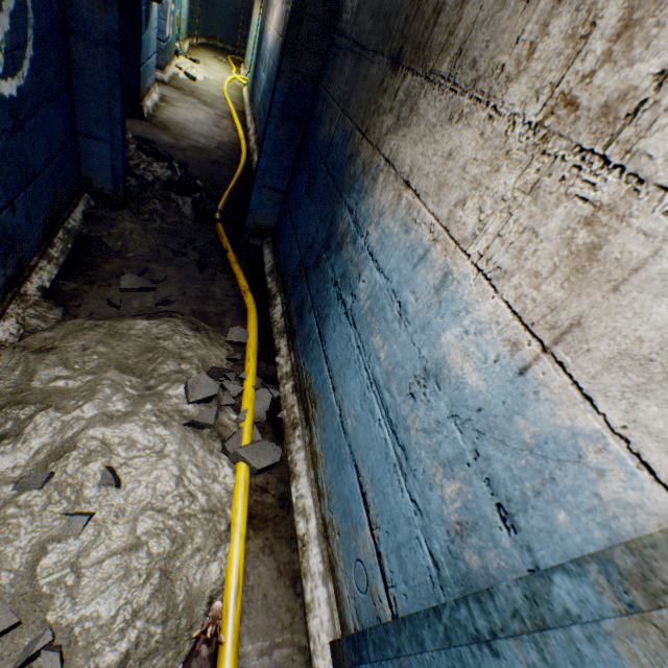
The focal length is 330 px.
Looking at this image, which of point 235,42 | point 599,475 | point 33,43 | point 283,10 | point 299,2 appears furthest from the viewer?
point 235,42

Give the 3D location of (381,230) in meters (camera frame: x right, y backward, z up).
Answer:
(0.21, -1.51, 0.47)

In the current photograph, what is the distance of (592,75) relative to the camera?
74cm

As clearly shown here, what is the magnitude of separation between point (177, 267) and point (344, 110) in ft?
6.06

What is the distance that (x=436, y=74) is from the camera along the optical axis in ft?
4.16

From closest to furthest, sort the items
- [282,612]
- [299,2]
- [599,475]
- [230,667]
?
[599,475], [230,667], [282,612], [299,2]

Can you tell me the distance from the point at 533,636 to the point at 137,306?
269cm

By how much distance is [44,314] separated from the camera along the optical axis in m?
2.08

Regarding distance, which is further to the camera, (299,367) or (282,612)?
(299,367)

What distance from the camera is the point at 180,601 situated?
137 cm

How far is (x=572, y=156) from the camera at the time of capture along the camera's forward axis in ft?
2.50

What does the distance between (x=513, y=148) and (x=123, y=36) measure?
2.98m

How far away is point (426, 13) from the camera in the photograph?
4.50 ft

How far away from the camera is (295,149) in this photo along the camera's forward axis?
10.1 ft

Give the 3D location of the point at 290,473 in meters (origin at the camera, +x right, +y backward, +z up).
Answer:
(-0.25, -1.96, -0.82)

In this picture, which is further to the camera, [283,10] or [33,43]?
[283,10]

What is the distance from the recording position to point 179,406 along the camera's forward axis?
194 centimetres

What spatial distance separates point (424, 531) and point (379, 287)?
36.6 inches

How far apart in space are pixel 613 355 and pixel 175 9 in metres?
10.2

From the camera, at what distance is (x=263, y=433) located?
2119mm

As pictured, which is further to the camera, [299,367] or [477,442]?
[299,367]

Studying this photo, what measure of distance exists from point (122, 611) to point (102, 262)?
235 centimetres

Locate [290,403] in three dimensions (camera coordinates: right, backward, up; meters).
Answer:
(-0.29, -2.24, -0.47)
